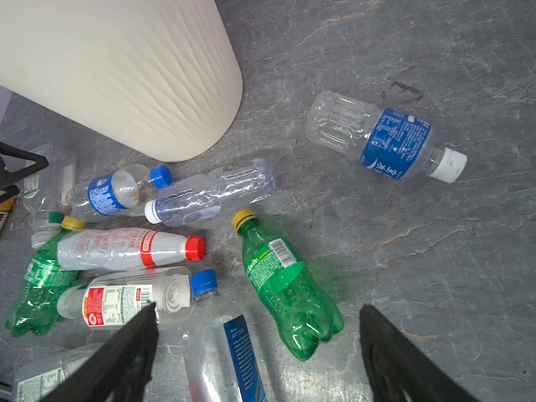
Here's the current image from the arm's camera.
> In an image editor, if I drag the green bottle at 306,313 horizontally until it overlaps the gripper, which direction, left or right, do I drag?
left
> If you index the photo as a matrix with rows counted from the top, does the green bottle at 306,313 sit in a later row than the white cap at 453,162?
yes
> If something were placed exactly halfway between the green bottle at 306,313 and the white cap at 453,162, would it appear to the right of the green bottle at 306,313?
yes
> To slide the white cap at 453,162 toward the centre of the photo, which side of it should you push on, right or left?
right
